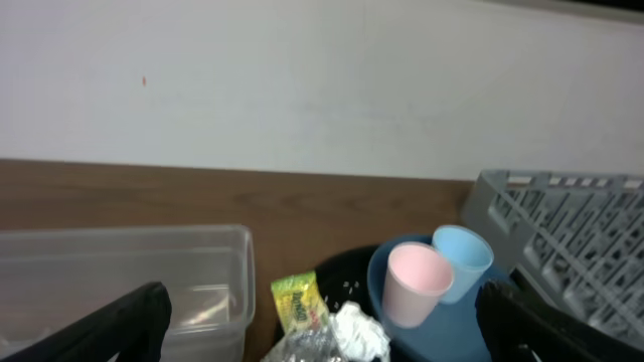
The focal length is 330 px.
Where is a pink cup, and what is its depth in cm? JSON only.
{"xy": [419, 280], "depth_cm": 40.0}
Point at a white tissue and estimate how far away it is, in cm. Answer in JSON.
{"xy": [363, 340], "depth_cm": 36.6}
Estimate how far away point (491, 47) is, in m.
0.583
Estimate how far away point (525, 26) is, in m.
0.572
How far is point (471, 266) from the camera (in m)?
0.427
